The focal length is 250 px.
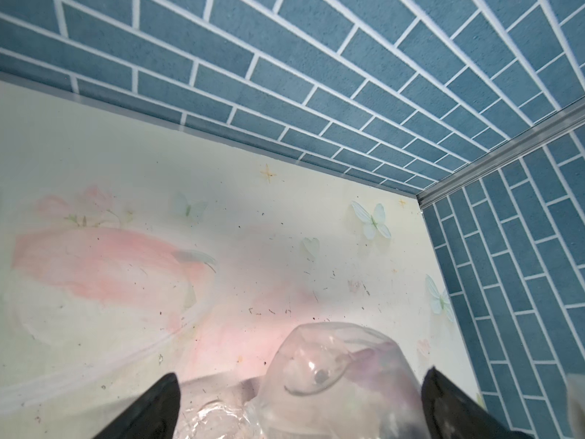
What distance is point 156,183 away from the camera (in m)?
0.32

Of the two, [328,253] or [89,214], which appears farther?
[328,253]

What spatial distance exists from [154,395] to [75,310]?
0.23 metres

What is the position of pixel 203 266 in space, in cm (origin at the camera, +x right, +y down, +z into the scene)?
(-11.2, 5.7, 30.9)

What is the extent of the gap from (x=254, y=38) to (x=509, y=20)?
1.055 feet

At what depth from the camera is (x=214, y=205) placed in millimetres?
351

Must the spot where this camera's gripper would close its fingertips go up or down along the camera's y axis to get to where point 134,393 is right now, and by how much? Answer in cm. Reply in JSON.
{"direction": "down", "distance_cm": 9.6}

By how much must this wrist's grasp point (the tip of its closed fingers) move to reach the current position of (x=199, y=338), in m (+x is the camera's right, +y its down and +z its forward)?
(-0.106, 0.068, 0.184)

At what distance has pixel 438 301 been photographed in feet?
1.78

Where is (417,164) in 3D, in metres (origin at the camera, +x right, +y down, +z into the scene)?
(0.299, -0.118, 0.586)

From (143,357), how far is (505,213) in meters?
0.73

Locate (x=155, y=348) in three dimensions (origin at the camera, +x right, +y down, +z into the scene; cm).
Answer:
(-14.1, 12.5, 24.9)

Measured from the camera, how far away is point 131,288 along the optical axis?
26.2 cm

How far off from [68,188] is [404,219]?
0.61 meters

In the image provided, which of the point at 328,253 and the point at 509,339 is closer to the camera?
the point at 328,253

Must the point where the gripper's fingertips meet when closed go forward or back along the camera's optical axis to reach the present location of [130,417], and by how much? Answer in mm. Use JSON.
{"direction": "back", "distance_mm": 22}

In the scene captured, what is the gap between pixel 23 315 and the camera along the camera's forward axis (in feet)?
0.70

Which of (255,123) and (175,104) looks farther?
(255,123)

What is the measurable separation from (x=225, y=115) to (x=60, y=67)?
0.19 metres

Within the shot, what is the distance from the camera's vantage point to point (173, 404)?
8.4 cm

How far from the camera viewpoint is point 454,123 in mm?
475

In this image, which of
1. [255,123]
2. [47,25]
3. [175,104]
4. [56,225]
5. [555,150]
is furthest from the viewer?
[555,150]

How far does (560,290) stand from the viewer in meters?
0.47

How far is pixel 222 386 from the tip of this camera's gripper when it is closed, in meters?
0.22

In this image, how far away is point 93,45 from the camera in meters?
0.30

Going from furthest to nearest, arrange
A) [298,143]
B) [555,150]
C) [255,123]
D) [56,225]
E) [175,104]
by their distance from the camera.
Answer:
1. [555,150]
2. [298,143]
3. [255,123]
4. [175,104]
5. [56,225]

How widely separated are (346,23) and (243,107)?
0.17 m
